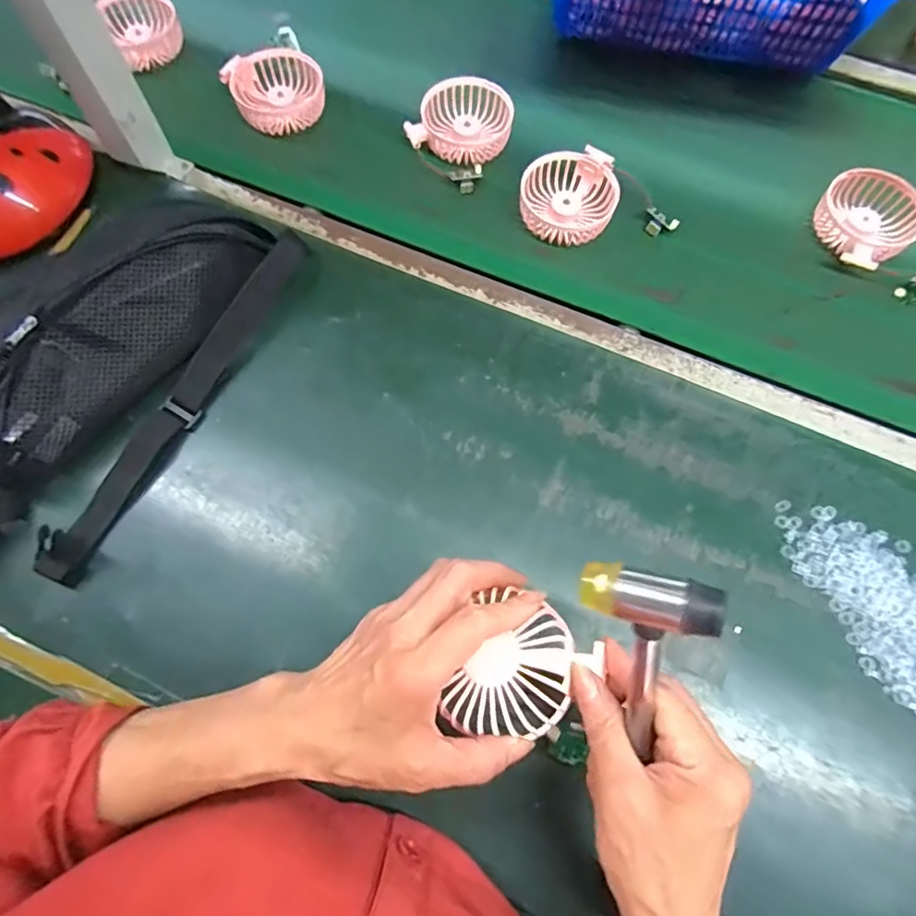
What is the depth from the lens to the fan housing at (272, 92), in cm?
55.9
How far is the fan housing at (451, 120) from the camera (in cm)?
55.2
